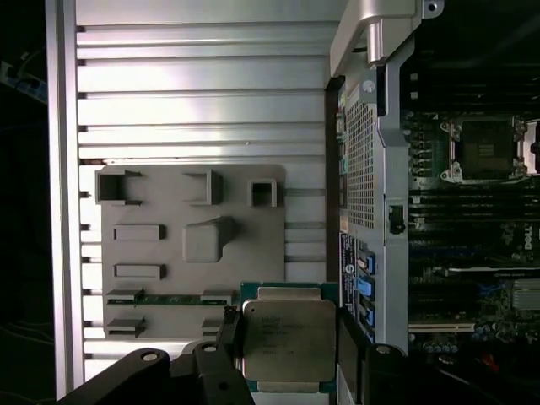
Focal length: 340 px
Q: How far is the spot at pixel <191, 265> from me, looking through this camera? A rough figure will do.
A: 40 cm
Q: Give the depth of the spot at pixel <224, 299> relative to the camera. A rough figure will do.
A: 37 cm
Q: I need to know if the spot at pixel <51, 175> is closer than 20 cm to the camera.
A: no
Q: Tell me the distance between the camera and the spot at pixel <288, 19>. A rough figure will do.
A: 39 cm
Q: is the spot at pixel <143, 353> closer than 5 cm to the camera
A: no
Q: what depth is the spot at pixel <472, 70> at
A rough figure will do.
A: 37 cm
